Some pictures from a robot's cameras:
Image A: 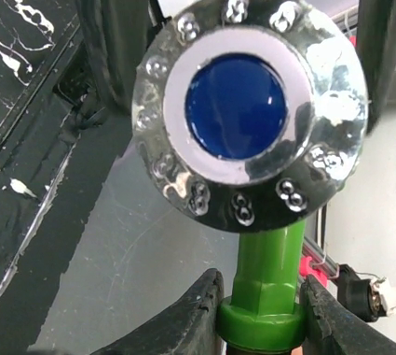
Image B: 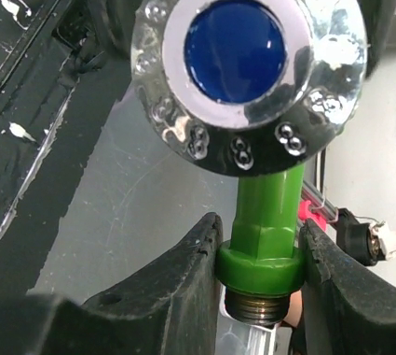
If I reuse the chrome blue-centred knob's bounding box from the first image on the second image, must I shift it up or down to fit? up
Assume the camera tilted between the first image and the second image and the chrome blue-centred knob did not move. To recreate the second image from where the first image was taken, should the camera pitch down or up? down
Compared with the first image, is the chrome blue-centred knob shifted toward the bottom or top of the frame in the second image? top
